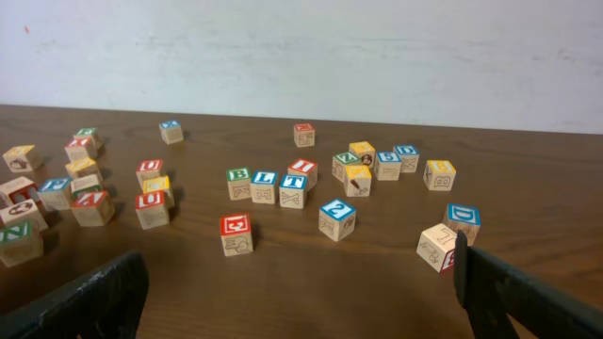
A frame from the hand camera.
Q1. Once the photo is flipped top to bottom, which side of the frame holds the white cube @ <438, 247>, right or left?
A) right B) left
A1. A)

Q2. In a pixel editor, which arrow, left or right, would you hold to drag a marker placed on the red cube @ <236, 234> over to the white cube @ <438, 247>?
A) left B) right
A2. B)

